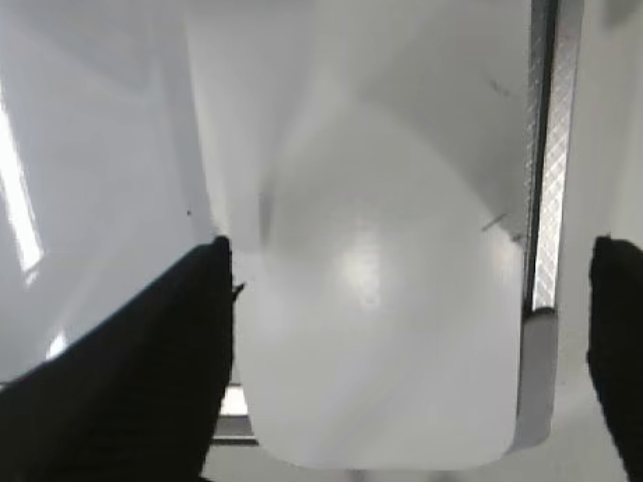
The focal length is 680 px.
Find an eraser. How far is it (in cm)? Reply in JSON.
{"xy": [362, 183], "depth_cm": 15.1}
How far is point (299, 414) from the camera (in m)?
0.18
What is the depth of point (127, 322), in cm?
9.1
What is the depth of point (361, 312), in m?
0.16
